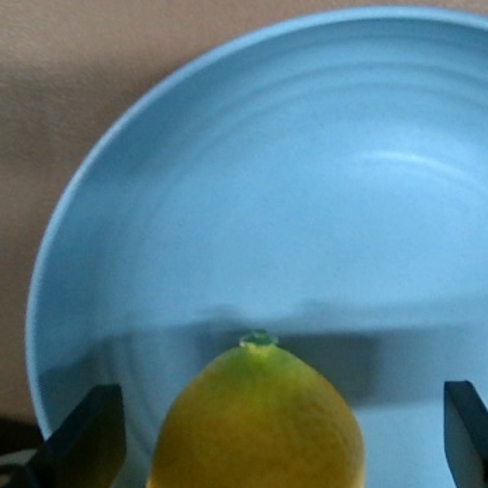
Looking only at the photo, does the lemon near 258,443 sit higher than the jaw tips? No.
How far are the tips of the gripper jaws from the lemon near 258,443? 0.037 m, roughly.
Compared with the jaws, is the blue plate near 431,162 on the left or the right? Right.
